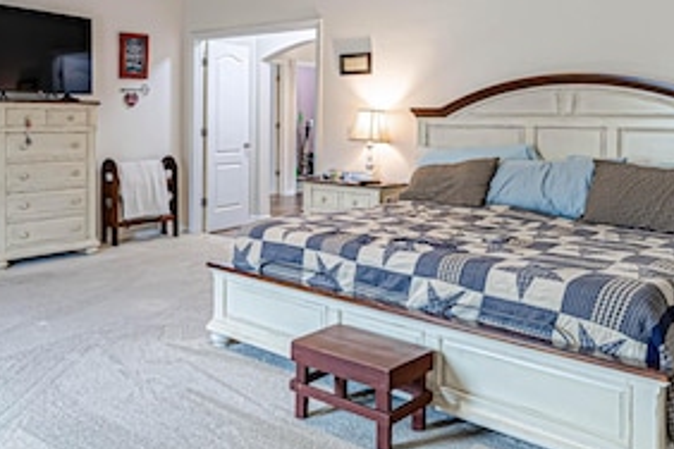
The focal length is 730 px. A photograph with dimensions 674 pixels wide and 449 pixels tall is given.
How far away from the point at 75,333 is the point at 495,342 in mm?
2310

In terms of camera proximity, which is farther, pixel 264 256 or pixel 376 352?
pixel 264 256

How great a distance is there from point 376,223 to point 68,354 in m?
1.79

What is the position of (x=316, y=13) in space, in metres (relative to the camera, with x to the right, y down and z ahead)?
(-0.19, -1.87, 6.35)

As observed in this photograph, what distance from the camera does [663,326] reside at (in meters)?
2.85

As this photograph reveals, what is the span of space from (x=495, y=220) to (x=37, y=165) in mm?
3554

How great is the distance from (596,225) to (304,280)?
174 centimetres

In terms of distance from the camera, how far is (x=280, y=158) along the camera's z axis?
10.1 meters

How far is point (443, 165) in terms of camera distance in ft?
16.9

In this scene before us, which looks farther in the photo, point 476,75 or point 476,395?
point 476,75

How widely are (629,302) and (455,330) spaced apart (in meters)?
0.66

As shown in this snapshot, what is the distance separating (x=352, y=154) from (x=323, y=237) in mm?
2808

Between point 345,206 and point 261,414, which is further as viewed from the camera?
point 345,206

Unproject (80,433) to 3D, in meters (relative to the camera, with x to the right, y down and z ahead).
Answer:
(-1.04, 0.84, 2.91)

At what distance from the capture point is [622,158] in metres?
4.95

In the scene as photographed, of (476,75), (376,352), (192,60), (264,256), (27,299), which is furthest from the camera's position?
(192,60)

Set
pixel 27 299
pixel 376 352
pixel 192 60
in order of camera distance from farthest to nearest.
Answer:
pixel 192 60, pixel 27 299, pixel 376 352

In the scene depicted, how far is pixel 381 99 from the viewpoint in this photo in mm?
6105

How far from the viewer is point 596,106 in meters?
5.03

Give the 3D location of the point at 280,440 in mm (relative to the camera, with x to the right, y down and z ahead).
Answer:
(-246, 842, 3031)

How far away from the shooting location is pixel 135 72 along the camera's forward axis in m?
6.86

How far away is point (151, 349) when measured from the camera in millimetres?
3905

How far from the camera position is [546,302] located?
2986mm
